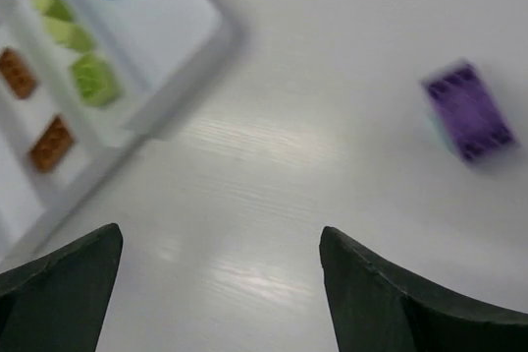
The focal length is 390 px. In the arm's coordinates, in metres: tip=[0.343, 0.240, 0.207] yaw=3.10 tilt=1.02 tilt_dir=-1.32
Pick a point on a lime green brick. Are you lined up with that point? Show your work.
Lime green brick: pixel (99, 87)
Going straight down, the gripper lands at: (325, 226)
Gap right in the picture ≈ -0.218 m
Gap up in the picture ≈ 0.138 m
Picture right, in the arm's axes = (cos(yaw), sin(yaw)) = (cos(3.10), sin(3.10)) = (-0.999, 0.042)
Picture up, in the arm's axes = (-sin(yaw), cos(yaw)) = (-0.042, -0.999)
Move = gap right · picture right + gap up · picture up = -0.218 · (-0.999, 0.042) + 0.138 · (-0.042, -0.999) = (0.212, -0.147) m
New position = tip + move = (0.343, 0.240) + (0.212, -0.147) = (0.555, 0.093) m
Distance to move = √(0.212² + (-0.147)²) = 0.258 m
Lined up (within 0.02 m)? 0.258 ≥ 0.02, so no
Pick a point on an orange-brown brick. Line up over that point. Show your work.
Orange-brown brick: pixel (12, 67)
Going straight down, the gripper lands at: (325, 226)
Gap right in the picture ≈ -0.356 m
Gap up in the picture ≈ 0.182 m
Picture right, in the arm's axes = (cos(yaw), sin(yaw)) = (cos(3.10), sin(3.10)) = (-0.999, 0.042)
Picture up, in the arm's axes = (-sin(yaw), cos(yaw)) = (-0.042, -0.999)
Move = gap right · picture right + gap up · picture up = -0.356 · (-0.999, 0.042) + 0.182 · (-0.042, -0.999) = (0.348, -0.197) m
New position = tip + move = (0.343, 0.240) + (0.348, -0.197) = (0.691, 0.043) m
Distance to move = √(0.348² + (-0.197)²) = 0.400 m
Lined up already (within 0.02 m)? 0.400 ≥ 0.02, so no
